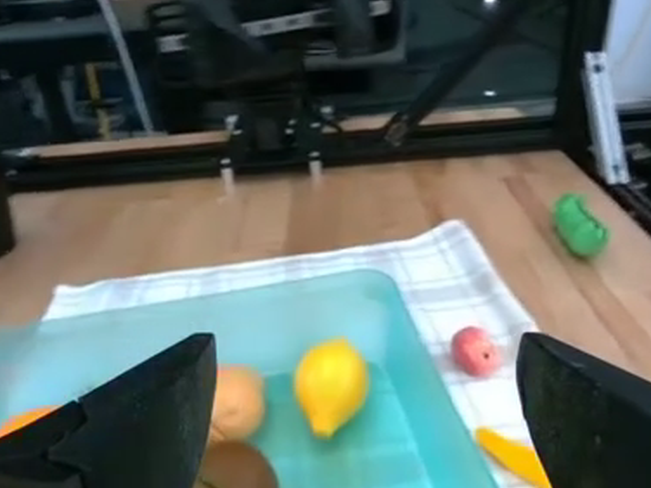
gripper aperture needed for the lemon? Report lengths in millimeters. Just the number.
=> 44
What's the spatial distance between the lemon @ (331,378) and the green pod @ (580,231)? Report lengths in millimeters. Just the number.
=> 275
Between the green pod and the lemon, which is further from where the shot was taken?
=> green pod
